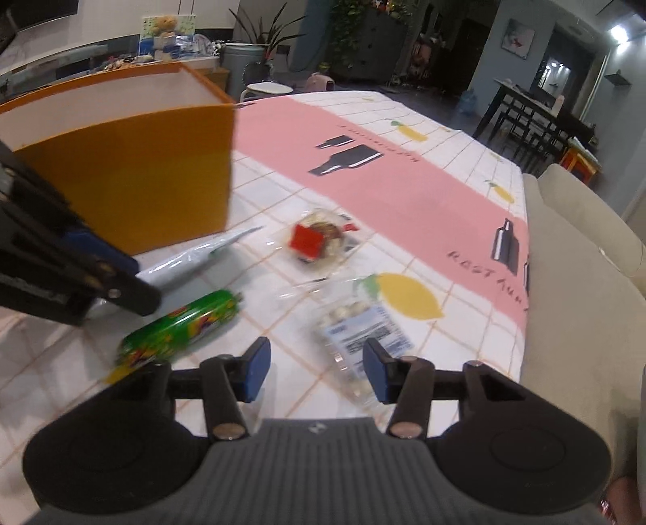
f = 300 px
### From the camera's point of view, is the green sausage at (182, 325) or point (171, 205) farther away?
Point (171, 205).

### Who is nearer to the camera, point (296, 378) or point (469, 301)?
Point (296, 378).

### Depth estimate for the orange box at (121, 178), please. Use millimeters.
163 millimeters.

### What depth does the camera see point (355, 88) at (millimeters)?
2696 millimeters.

